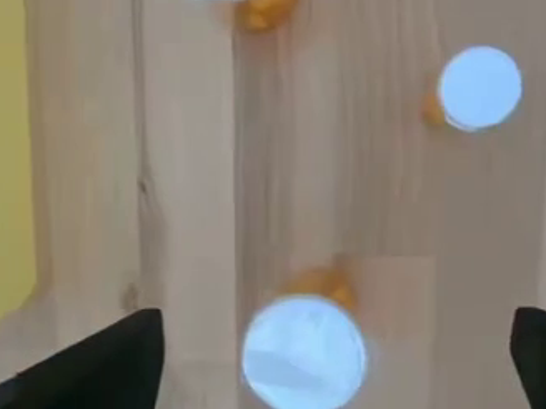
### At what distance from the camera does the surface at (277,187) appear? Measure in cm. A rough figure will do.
25 cm

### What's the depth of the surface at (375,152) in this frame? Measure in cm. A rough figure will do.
24 cm

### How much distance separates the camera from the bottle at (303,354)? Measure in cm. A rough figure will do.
19 cm

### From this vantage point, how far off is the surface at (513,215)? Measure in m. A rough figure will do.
0.24 m

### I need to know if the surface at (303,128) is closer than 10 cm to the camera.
no

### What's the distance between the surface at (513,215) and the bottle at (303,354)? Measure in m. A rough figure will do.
0.12 m

